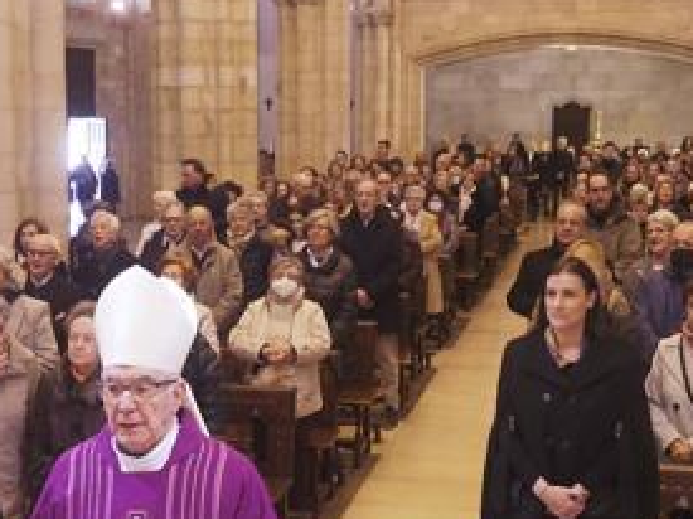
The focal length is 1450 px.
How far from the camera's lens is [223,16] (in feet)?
55.2

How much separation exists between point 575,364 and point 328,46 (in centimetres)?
1844

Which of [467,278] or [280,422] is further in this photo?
[467,278]

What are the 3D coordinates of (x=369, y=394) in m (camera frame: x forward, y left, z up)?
(8.86, -0.14, -0.83)

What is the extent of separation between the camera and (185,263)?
26.1ft

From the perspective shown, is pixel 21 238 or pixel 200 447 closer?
pixel 200 447

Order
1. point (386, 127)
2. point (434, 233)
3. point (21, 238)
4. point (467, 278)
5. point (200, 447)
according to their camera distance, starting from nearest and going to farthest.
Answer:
point (200, 447) → point (21, 238) → point (434, 233) → point (467, 278) → point (386, 127)

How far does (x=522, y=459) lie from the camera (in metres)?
4.86

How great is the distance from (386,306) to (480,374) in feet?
7.58

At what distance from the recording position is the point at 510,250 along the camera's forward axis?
21.7 meters

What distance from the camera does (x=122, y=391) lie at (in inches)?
119

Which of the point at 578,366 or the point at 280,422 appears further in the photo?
the point at 280,422

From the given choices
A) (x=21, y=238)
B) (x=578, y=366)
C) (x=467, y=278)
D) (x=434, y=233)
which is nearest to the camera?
(x=578, y=366)

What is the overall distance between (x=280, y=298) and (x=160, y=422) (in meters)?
4.86

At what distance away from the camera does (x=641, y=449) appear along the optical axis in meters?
4.81

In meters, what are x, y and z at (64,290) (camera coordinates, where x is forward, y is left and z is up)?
(7.95, 1.56, -0.17)

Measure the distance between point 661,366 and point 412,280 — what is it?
5325mm

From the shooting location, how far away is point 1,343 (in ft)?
17.6

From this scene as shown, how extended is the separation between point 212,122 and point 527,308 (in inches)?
386

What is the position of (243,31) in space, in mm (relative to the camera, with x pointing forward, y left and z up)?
(17058, 1212, 2667)

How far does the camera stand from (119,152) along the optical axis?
91.1 feet

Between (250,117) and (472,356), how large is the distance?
218 inches

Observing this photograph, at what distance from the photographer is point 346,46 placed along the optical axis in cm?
2324
